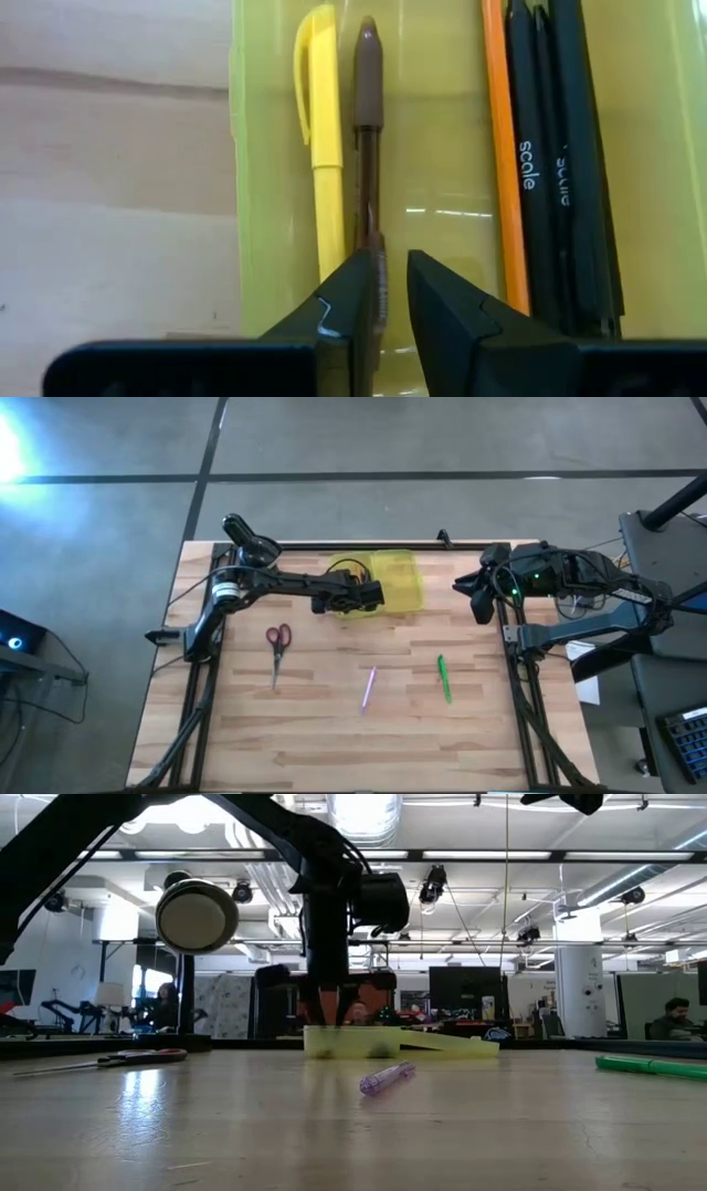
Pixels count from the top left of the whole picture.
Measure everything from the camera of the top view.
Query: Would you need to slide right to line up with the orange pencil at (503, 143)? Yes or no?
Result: yes
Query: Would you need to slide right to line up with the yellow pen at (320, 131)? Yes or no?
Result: no
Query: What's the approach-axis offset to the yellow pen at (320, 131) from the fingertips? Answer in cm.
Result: Approx. 3.3 centimeters.
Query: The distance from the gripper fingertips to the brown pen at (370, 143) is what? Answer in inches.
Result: Around 1.8 inches, I'd say.
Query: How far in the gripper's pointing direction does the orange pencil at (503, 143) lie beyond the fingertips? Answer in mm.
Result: 40 millimeters.
